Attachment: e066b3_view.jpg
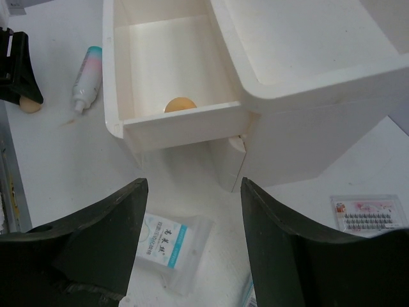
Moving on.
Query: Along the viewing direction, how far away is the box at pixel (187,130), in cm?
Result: ~26.7 centimetres
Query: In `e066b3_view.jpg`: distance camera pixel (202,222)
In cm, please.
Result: ~38.8 centimetres
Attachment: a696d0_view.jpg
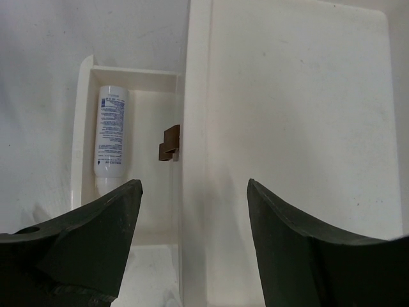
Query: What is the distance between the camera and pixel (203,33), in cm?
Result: ~18.0 centimetres
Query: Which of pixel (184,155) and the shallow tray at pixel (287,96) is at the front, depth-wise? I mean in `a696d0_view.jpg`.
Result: Pixel (184,155)
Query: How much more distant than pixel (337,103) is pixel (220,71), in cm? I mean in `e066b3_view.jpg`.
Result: ~10.1 centimetres
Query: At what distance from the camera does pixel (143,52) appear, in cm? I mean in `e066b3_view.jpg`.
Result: ~36.5 centimetres
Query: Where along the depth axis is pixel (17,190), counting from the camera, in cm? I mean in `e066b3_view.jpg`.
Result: ~43.0 centimetres
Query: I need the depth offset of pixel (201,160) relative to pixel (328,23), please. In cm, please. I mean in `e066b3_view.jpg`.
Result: ~18.7 centimetres
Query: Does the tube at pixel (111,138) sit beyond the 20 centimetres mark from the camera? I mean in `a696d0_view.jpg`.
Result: Yes
